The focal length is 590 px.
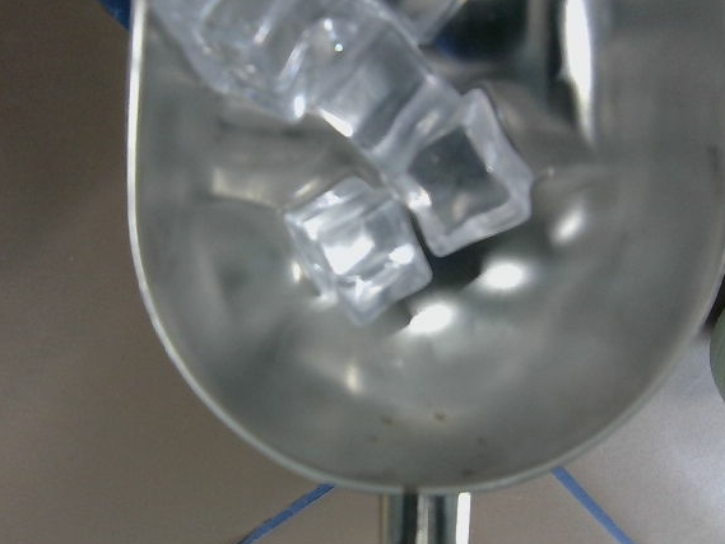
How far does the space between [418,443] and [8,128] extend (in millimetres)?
226

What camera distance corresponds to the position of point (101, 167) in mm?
269

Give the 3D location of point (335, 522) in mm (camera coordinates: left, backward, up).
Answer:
(20, -435, -187)

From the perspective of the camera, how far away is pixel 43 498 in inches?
14.48

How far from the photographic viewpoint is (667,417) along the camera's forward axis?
1.462ft

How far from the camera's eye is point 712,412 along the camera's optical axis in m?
0.453

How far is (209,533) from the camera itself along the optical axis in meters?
0.415

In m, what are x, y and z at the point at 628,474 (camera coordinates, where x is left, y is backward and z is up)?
(-0.217, -0.475, -0.165)

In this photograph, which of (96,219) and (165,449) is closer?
(96,219)

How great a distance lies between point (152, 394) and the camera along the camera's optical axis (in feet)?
1.124

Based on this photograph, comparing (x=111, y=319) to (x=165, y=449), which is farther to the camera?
(x=165, y=449)

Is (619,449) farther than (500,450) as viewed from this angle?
Yes

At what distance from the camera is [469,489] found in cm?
11.9

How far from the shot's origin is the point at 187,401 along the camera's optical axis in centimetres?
35.0

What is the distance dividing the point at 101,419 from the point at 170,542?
0.124m

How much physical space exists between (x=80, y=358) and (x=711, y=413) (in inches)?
17.68

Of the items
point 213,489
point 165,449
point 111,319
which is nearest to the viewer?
point 111,319

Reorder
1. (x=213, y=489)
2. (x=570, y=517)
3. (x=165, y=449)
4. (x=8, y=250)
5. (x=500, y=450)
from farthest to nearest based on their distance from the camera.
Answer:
1. (x=570, y=517)
2. (x=213, y=489)
3. (x=165, y=449)
4. (x=8, y=250)
5. (x=500, y=450)

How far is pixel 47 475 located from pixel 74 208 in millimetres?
184

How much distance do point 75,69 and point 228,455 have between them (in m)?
0.245

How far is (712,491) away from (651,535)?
68mm

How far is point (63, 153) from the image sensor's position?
0.263m

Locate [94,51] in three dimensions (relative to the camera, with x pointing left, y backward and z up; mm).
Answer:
(110, -245, 91)
